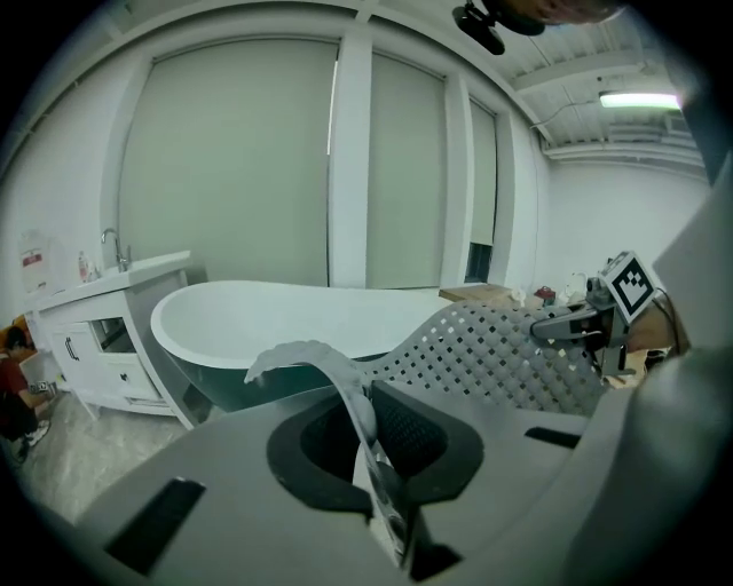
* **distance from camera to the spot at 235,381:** 0.275m
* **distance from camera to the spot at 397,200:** 1.183m
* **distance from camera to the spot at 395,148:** 1.046m
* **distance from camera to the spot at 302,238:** 1.019m
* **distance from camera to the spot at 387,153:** 1.043m
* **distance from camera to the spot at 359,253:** 1.039m
